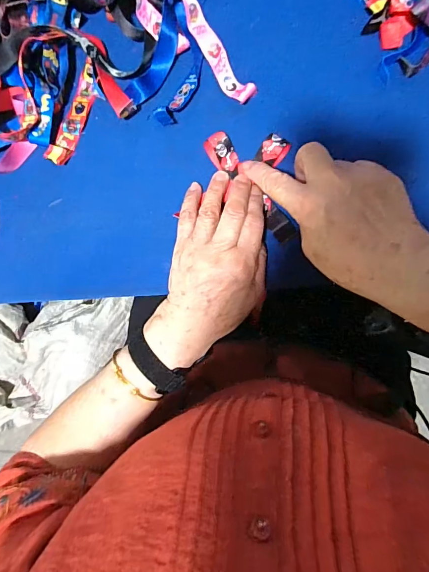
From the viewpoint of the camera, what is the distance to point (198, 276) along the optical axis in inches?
12.93

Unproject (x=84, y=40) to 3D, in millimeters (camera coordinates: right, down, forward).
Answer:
(-127, -240, 332)

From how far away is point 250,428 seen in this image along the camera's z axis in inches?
11.33

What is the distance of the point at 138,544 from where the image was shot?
22.6 cm

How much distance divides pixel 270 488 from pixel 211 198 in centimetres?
23.4

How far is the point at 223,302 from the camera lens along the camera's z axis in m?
0.332

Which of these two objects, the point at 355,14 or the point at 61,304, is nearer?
the point at 355,14

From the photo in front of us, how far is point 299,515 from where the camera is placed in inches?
9.67

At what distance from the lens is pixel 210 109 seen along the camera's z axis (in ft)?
1.215

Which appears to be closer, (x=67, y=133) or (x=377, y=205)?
(x=377, y=205)

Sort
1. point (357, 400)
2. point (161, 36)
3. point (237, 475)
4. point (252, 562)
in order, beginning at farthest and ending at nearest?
point (357, 400), point (161, 36), point (237, 475), point (252, 562)

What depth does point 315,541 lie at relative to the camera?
0.767ft

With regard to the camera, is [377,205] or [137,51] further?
[137,51]

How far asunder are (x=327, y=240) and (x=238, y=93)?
0.177m

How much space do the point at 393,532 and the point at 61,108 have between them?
432 millimetres

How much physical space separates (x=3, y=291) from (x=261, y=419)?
1.127 ft

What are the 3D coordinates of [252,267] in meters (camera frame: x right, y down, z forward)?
(0.032, -0.018, 0.325)

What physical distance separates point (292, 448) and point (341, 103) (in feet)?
1.010

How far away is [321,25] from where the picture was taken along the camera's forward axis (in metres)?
0.355

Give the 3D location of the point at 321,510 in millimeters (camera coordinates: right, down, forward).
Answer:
(63, 134, 245)

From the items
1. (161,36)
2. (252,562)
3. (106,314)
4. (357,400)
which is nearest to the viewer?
(252,562)

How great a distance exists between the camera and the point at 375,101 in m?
0.352

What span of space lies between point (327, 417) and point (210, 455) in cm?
9.0
